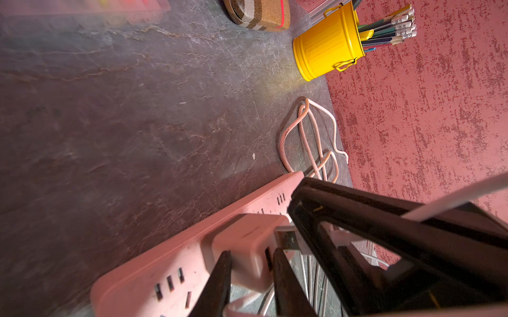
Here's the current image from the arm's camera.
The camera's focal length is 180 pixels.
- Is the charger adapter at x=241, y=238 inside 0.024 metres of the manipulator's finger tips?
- yes
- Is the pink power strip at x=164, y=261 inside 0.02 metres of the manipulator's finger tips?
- no
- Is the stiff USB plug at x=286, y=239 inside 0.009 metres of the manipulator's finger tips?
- no
